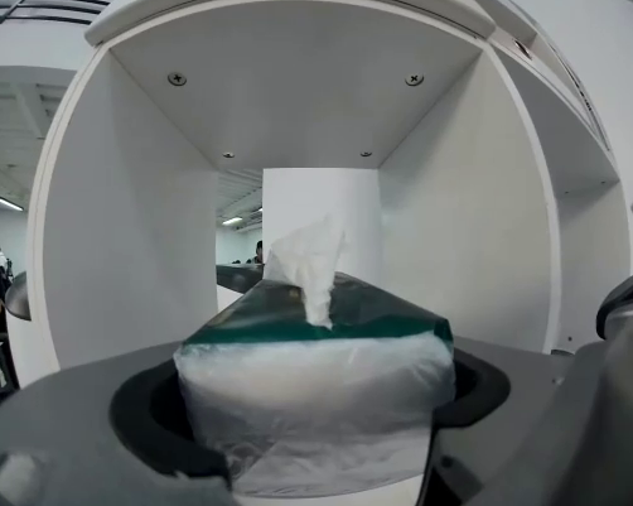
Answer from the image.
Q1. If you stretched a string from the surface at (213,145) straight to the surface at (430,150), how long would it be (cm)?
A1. 23.8 cm

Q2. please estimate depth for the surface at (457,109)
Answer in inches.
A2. 4.3 in

